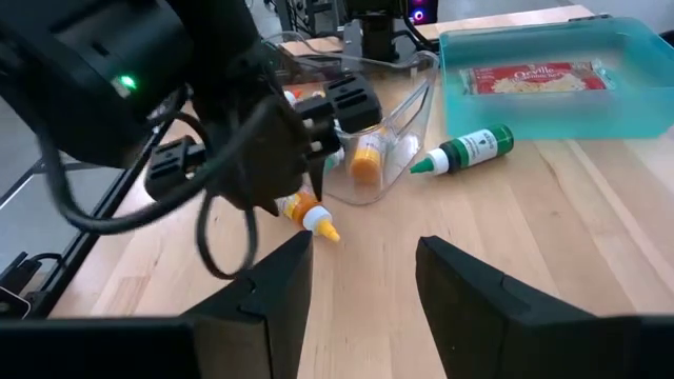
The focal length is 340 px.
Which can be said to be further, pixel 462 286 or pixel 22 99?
pixel 22 99

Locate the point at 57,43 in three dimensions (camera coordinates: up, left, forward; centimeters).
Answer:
(5.4, 10.4, 12.7)

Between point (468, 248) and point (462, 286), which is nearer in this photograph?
point (462, 286)

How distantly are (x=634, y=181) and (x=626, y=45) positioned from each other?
0.791 ft

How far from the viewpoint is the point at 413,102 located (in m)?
0.506

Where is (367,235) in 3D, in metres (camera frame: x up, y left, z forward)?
(-0.048, -0.031, 0.347)

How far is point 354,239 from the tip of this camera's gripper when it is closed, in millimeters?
238

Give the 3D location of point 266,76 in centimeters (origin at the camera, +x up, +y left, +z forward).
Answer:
(7.0, 4.3, 21.4)

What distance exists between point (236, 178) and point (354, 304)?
0.165 m

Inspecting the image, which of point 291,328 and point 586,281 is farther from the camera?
point 586,281

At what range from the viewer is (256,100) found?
0.701 feet

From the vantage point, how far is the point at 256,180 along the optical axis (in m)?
0.196

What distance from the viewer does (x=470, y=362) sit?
0.236 ft

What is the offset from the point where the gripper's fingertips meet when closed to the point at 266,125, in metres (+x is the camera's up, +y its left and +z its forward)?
(0.053, 0.049, 0.083)

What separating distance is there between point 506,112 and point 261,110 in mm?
306

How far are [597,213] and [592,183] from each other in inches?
1.65

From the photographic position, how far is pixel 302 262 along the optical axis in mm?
82

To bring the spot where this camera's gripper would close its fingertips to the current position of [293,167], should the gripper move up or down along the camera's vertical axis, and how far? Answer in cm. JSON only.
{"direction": "up", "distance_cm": 3.0}

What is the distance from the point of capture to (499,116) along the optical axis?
0.390 m

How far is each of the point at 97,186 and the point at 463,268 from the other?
21.46 inches

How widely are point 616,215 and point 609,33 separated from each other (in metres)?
0.312

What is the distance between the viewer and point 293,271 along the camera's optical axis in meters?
0.075

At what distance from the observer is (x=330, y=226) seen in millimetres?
333

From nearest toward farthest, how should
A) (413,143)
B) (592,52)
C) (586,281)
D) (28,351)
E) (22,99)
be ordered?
(28,351)
(22,99)
(586,281)
(413,143)
(592,52)

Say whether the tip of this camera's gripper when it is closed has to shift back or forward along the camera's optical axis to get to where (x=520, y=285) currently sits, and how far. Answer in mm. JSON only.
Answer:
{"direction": "back", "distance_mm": 40}

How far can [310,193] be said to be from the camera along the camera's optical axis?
356mm

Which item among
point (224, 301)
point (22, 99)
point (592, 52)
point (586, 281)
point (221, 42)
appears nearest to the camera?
point (224, 301)
